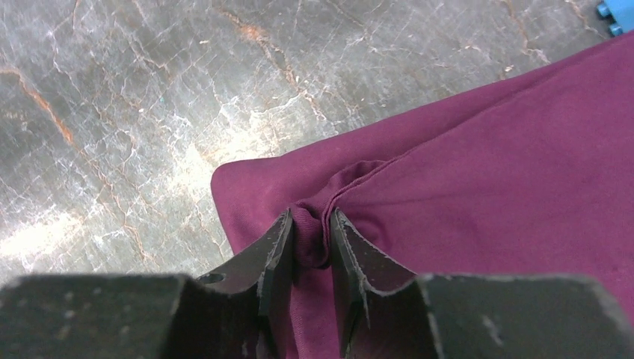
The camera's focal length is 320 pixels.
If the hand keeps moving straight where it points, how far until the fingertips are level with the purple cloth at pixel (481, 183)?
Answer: About 2.4 centimetres.
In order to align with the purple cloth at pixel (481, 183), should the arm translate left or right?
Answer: Right, as far as I can tell.
